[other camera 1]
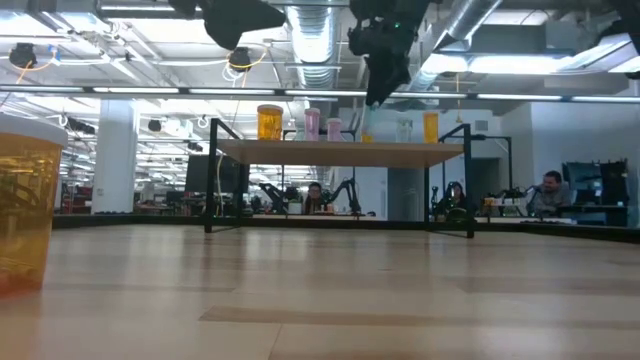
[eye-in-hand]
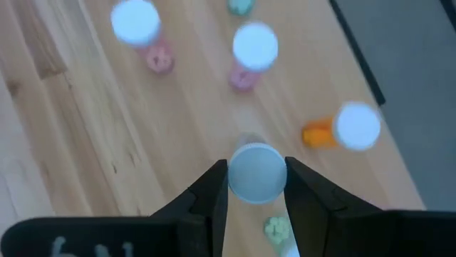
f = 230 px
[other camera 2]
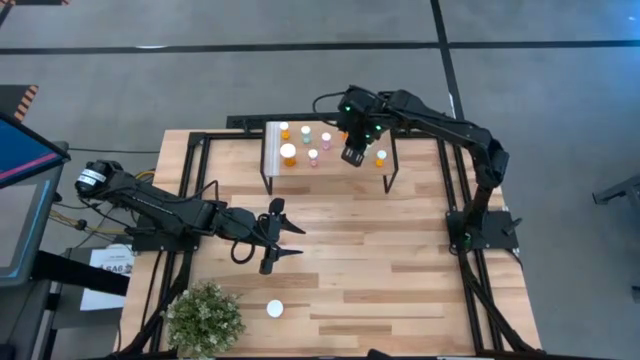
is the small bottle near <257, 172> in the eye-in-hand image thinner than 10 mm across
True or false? false
